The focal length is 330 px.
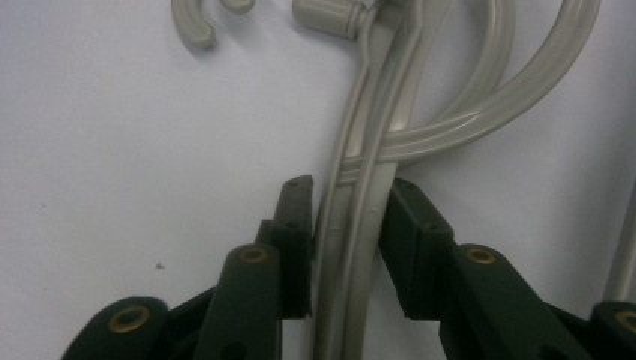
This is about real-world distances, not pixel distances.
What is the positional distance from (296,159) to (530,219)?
84mm

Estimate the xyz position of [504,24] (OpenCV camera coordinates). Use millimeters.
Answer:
(54, -45, 93)

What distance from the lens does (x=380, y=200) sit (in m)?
0.080

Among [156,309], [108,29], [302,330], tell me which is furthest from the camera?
[108,29]

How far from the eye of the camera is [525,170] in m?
0.115

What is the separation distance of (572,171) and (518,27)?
5.9 cm

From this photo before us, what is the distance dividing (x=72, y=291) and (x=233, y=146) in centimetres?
7.8

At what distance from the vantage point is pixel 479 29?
0.127m

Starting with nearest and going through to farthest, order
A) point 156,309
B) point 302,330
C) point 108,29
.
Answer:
point 156,309, point 302,330, point 108,29

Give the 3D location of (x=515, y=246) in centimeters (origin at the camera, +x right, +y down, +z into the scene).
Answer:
(6.7, 2.3, 10.9)

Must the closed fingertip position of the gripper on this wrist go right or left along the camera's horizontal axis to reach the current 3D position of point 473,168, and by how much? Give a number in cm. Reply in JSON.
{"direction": "right", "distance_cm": 4.7}

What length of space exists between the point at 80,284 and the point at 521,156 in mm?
166

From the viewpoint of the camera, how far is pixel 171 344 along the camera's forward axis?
5.6 centimetres

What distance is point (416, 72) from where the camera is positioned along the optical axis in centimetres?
8.3

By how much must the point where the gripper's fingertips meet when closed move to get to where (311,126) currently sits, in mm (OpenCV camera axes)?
(-11, -27, 12)

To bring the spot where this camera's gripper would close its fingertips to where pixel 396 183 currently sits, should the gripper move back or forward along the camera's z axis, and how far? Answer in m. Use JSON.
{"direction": "back", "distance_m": 0.029}

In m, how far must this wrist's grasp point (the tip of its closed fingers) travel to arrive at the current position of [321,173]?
0.014

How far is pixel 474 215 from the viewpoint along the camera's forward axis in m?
0.112

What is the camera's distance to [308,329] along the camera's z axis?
0.085m

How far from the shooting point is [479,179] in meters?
0.115

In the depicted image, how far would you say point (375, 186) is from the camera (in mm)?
80

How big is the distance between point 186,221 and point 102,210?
3.4cm

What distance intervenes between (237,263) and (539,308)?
2.07 inches

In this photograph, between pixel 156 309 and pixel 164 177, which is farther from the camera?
pixel 164 177

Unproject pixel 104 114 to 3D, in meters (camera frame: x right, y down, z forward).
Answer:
(-0.087, -0.027, 0.132)

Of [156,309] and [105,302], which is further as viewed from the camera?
[105,302]
